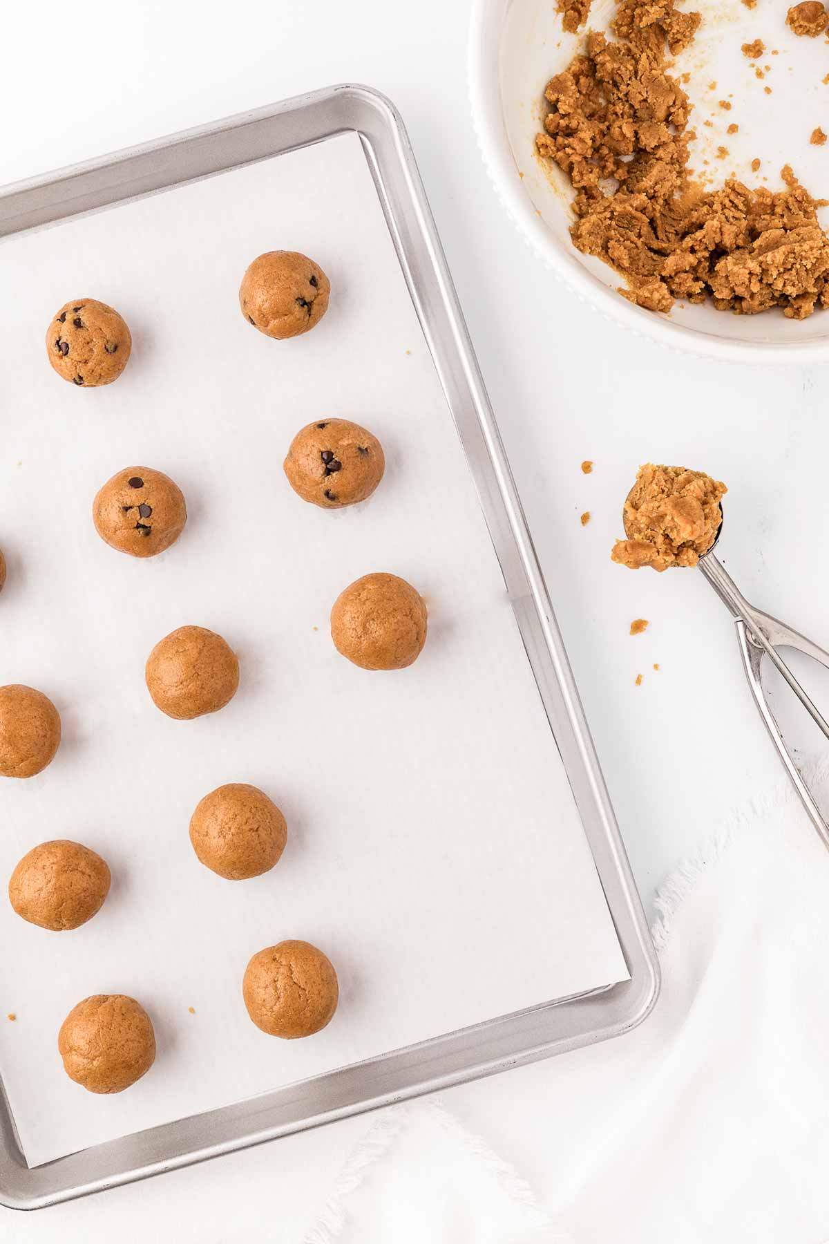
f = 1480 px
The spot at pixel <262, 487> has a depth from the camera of 71 centimetres.
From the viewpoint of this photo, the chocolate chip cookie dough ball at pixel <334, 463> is 68 centimetres away.
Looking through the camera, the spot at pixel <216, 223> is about 71 centimetres away.
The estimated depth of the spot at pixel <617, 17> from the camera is 68 centimetres.
